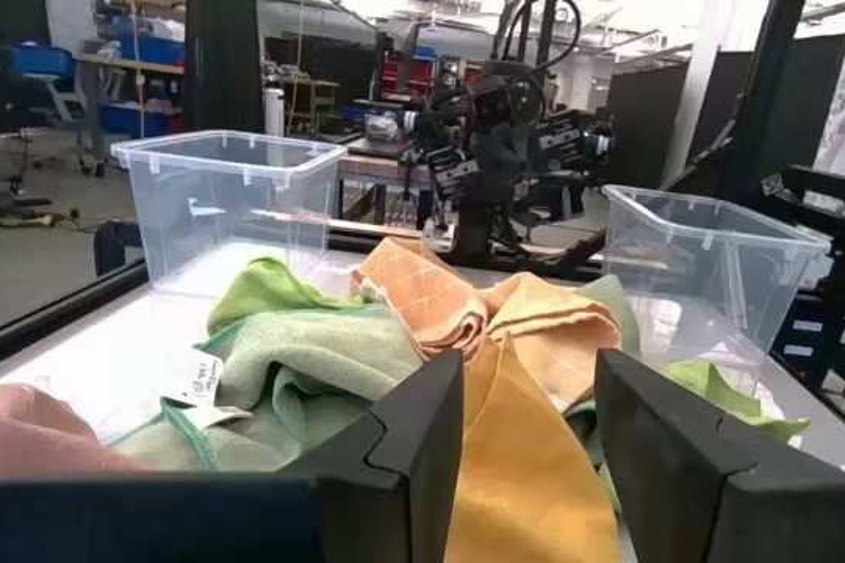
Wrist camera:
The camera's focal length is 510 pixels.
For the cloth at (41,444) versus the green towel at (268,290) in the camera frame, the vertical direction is down.
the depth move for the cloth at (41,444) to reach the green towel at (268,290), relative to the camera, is farther
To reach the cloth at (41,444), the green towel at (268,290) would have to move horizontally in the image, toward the left.
